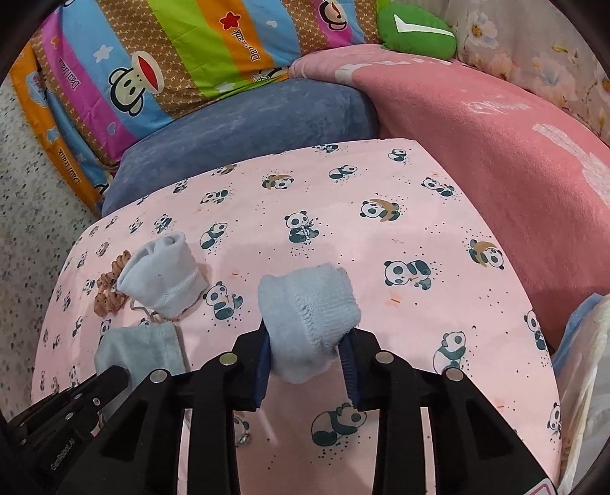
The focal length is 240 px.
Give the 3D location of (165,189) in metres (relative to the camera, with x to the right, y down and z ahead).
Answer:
(-0.219, -0.103, 0.310)

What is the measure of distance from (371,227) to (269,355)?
5.36 inches

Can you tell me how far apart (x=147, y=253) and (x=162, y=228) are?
0.117 meters

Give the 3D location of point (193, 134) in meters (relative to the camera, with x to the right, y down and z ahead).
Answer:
(-0.271, -0.293, 0.468)

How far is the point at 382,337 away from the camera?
0.135 meters

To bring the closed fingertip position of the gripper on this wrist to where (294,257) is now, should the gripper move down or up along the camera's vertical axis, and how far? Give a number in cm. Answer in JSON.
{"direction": "up", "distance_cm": 3.5}

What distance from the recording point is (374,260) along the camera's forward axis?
170 millimetres

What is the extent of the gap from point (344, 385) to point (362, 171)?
0.207 m

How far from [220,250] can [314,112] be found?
43.7 cm

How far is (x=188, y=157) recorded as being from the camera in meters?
0.416

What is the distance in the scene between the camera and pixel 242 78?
2.081 feet

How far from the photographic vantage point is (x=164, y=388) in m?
0.058

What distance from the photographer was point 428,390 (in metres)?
0.064

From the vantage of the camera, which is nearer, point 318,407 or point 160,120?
point 318,407

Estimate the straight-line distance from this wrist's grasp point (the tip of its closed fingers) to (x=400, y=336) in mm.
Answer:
59

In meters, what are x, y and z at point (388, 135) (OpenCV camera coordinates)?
(0.199, -0.295, 0.499)

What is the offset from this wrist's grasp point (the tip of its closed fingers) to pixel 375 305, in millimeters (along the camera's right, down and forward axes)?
(44, -4, 20)

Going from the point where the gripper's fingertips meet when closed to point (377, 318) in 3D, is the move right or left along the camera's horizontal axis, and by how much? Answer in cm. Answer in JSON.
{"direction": "right", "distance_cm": 4.4}

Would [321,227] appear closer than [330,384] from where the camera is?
No

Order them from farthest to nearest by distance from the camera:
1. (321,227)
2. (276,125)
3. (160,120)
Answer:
(160,120)
(276,125)
(321,227)

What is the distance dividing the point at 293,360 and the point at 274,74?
94.4cm

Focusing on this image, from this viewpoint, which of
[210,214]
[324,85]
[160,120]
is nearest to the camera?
[210,214]

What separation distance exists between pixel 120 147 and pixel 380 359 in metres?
0.928

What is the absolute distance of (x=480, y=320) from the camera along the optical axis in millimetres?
125

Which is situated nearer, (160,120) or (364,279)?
(364,279)

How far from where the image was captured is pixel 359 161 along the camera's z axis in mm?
253

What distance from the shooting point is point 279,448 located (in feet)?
0.339
